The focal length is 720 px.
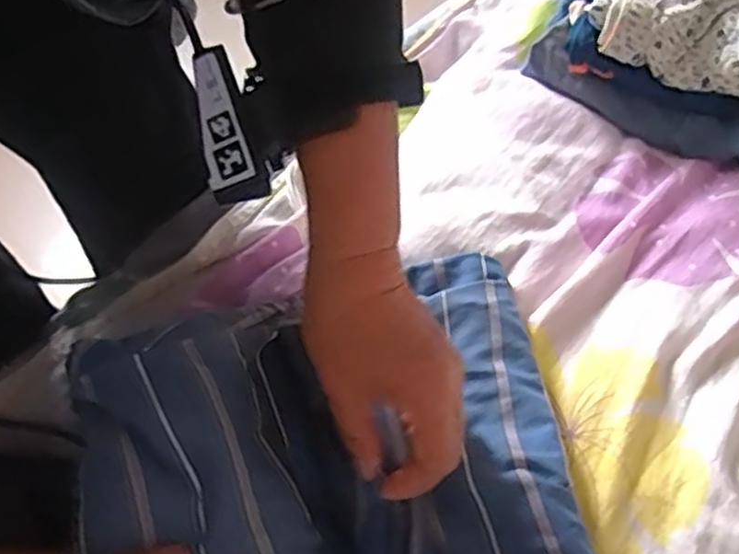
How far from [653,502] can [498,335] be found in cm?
13.6

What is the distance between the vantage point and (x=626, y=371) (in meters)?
0.451

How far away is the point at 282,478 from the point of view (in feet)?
1.299

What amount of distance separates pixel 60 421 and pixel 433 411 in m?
0.298

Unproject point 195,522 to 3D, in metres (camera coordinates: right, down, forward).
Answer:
(-0.091, 0.129, 0.371)

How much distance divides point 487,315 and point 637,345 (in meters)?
0.107

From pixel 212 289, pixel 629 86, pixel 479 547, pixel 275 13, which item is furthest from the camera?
pixel 629 86

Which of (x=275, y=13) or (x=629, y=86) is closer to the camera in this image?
(x=275, y=13)

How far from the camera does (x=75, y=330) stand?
1.858 ft

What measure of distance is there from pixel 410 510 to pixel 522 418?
0.293ft

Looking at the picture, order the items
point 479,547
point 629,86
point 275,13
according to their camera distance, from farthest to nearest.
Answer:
point 629,86
point 479,547
point 275,13

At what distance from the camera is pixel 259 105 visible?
36.4cm

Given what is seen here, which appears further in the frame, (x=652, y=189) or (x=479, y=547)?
(x=652, y=189)

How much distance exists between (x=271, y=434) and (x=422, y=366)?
0.120 meters

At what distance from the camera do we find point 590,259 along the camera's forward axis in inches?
19.81

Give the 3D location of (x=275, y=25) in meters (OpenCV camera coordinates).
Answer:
(-0.042, -0.112, 0.343)

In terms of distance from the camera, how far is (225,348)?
1.421 ft

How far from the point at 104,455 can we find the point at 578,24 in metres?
0.475

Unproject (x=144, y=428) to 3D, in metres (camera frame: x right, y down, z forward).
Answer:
(-0.120, 0.082, 0.387)

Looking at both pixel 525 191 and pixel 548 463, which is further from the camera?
pixel 525 191

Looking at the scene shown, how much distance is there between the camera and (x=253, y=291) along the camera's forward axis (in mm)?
530

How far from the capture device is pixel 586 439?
1.396ft

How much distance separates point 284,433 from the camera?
1.376ft
